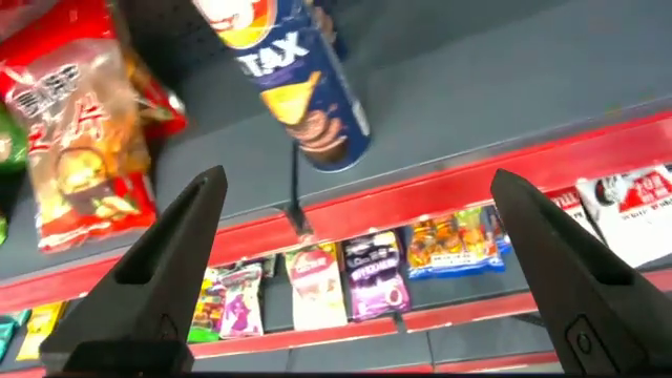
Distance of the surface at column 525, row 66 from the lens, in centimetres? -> 29.2 centimetres
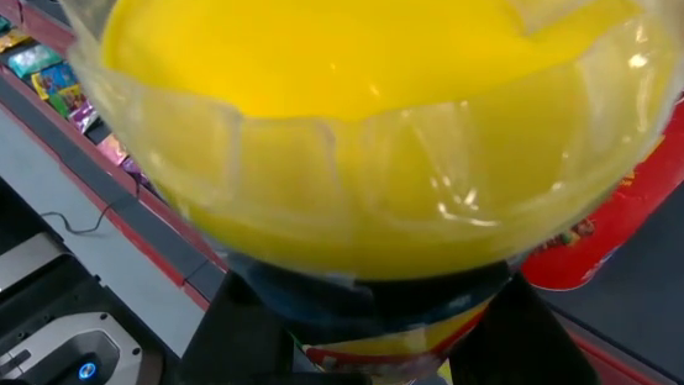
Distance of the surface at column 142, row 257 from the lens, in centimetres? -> 129.1 centimetres
